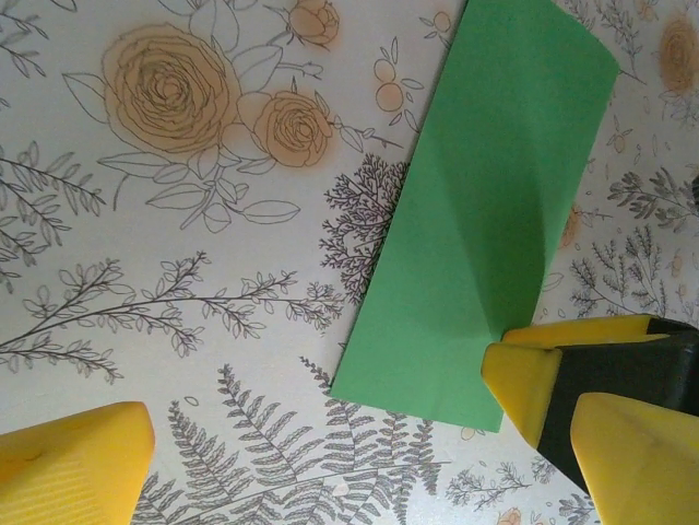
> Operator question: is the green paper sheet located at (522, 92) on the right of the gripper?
yep
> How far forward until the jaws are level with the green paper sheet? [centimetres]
15cm
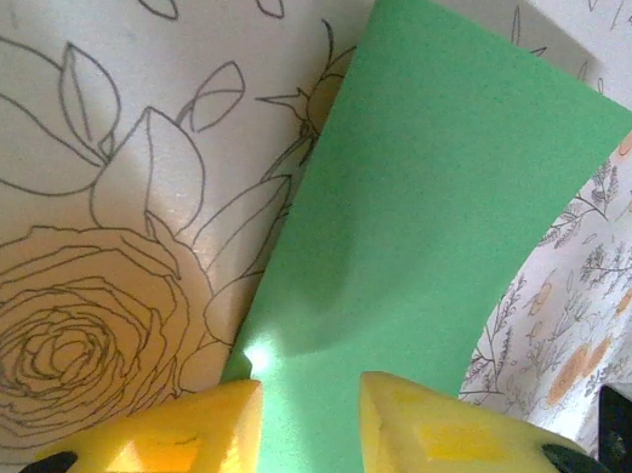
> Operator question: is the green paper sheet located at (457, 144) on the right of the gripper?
yep
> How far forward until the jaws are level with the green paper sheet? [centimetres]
2cm
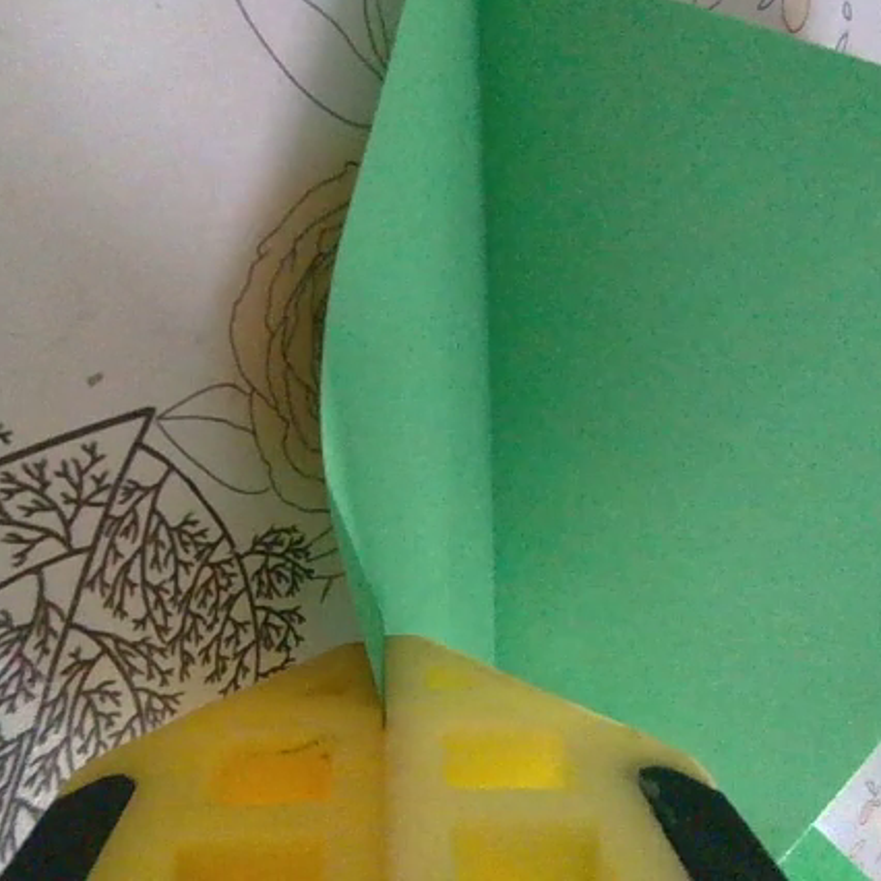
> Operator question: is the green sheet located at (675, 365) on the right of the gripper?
yep
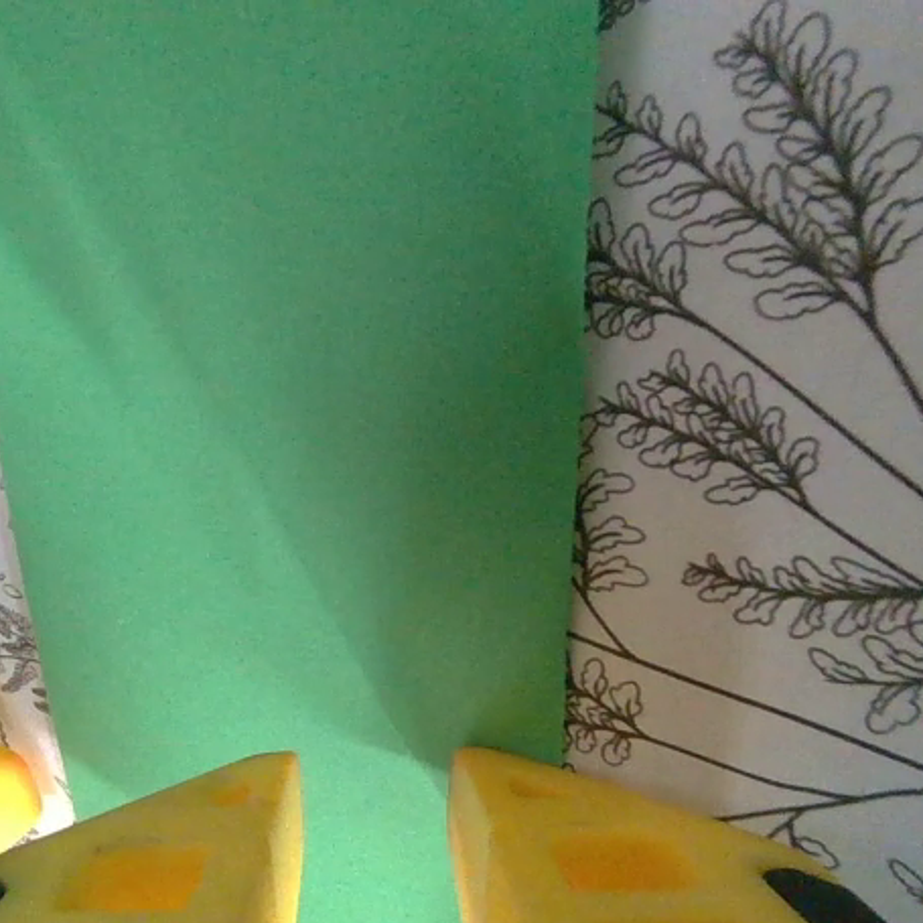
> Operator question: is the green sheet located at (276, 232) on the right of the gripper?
nope
